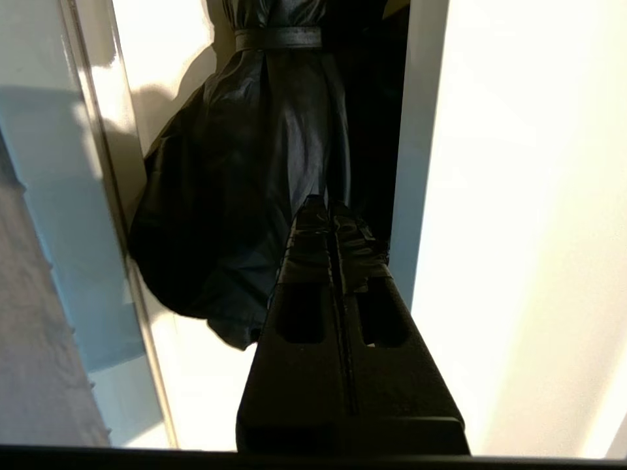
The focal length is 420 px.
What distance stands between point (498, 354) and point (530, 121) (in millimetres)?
122

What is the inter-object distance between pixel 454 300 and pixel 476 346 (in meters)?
0.041

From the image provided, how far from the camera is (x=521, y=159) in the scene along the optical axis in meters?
0.156

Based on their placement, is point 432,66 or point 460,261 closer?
point 432,66

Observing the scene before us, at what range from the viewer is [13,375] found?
21.06 inches

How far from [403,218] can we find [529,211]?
59 millimetres

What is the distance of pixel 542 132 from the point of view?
155 millimetres

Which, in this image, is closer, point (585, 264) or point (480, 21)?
point (480, 21)

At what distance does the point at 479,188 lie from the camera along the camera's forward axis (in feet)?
0.498

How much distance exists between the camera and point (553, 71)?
0.470 ft

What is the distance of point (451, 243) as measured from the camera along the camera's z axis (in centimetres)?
15.7

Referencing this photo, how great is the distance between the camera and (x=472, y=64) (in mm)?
126

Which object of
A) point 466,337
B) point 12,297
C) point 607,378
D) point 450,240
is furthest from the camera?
point 12,297

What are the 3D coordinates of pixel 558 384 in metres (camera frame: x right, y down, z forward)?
(0.153, 0.094, 0.271)

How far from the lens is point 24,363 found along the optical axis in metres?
0.536

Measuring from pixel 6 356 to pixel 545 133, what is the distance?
0.641 meters

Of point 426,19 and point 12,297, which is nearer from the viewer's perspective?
point 426,19

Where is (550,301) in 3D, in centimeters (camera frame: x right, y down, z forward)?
(12.0, 3.4, 22.1)

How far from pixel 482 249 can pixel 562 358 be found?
0.136m

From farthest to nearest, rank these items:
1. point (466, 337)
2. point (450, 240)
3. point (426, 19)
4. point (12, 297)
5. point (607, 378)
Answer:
point (12, 297)
point (607, 378)
point (466, 337)
point (450, 240)
point (426, 19)

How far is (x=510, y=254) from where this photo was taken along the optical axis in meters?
0.181

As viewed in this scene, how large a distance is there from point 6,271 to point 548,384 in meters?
0.563

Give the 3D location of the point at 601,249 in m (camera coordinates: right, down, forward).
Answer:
(0.147, 0.008, 0.223)
